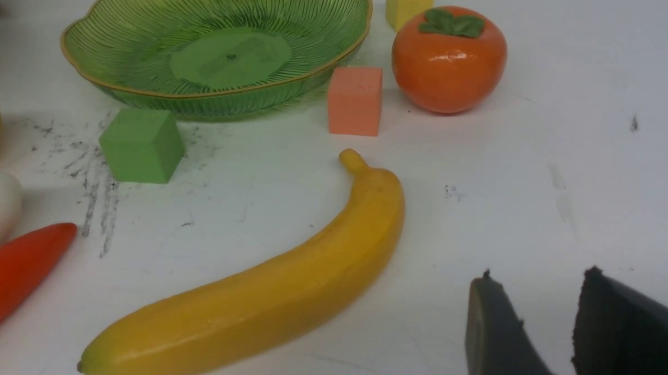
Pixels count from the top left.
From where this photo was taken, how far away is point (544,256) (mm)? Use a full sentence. The camera depth at point (544,256) is 269 millimeters.
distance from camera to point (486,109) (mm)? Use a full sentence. Along the camera's viewing axis, point (486,109) is 371 millimeters out.
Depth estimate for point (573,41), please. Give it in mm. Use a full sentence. Point (573,41) has a depth from the camera of 435 millimeters.
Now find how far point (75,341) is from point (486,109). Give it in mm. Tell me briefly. Straight-line distance, point (486,109) to point (75,341): 299 millimeters.
